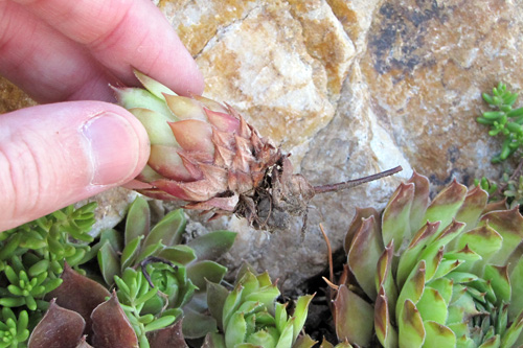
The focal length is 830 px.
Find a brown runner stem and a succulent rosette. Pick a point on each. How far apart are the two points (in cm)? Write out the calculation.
Brown runner stem: pixel (355, 181), depth ≈ 22.5 cm
Succulent rosette: pixel (211, 157), depth ≈ 20.7 cm
Gap in the image plane ≈ 3.8 cm
Depth gap = 22.5 - 20.7 = 1.8 cm
Distance = sqrt(gap in the image plane^2 + depth gap^2) = sqrt(3.8^2 + 1.8^2) = 4.2 cm
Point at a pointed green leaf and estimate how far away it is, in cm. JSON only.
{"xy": [366, 255], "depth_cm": 24.2}
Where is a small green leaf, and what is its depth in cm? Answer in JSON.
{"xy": [212, 245], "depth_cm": 25.1}
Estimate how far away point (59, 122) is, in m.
0.191
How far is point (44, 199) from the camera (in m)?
0.191
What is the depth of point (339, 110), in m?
0.272
